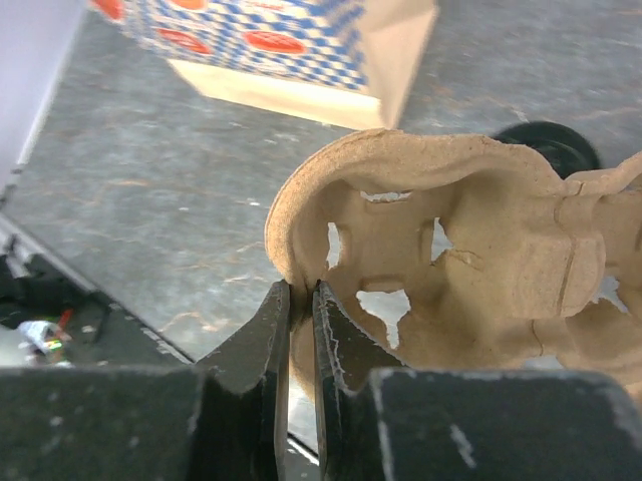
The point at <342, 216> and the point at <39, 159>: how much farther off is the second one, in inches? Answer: Estimated 21.7 inches.
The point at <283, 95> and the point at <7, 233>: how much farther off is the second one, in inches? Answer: Estimated 9.6 inches.
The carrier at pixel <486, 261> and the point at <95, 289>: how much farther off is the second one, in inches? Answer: Estimated 17.8 inches.
